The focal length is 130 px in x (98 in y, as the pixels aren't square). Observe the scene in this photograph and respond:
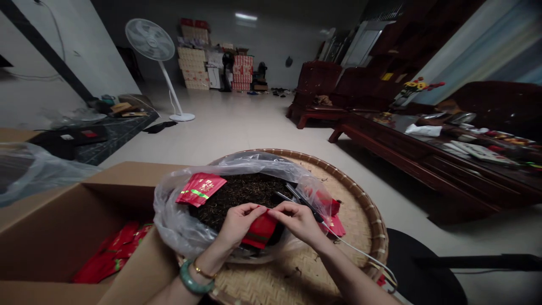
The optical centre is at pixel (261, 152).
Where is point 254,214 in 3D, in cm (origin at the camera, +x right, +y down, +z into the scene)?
(-1.5, 17.1, 27.5)

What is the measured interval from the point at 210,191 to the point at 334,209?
1.334 ft

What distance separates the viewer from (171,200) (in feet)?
1.172

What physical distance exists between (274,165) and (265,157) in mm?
81

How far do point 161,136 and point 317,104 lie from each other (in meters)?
2.260

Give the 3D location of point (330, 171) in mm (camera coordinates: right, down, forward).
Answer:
(338, 123, 644)

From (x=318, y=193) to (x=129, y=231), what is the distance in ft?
3.041

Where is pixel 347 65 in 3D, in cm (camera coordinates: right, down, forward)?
(208.6, -278.6, 321.0)

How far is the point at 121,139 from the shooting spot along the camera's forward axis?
4.371ft

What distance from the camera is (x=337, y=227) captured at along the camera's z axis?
0.421m

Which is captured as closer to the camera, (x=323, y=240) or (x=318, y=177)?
(x=323, y=240)

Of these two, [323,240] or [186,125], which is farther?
[186,125]

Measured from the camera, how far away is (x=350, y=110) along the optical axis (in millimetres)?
2119

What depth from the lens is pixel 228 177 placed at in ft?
1.469

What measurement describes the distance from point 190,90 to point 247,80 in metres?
1.674

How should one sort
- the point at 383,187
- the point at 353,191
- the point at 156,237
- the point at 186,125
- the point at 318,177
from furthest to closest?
the point at 186,125 > the point at 383,187 > the point at 318,177 > the point at 353,191 > the point at 156,237

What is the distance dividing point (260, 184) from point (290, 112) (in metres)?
2.174

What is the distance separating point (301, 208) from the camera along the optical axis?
27.1 cm

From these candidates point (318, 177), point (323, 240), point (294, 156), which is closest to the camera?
point (323, 240)

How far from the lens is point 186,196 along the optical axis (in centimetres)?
36.5

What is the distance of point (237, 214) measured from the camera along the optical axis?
0.917 ft

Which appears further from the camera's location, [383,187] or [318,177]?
[383,187]

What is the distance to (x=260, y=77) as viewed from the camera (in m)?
4.580
